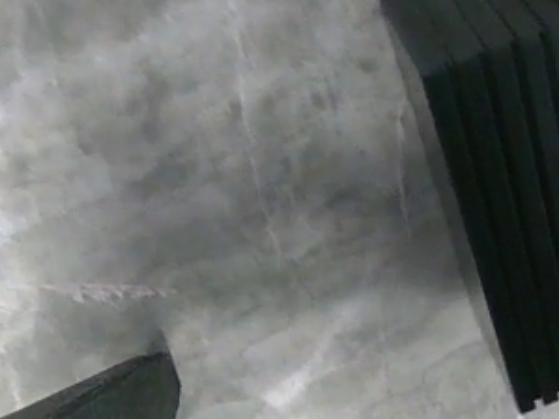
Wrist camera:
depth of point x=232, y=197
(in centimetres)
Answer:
13.7
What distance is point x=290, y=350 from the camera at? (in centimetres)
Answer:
15.5
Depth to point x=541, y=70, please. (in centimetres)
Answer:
9.7
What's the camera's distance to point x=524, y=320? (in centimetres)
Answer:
11.8
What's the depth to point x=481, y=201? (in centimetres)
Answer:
10.7
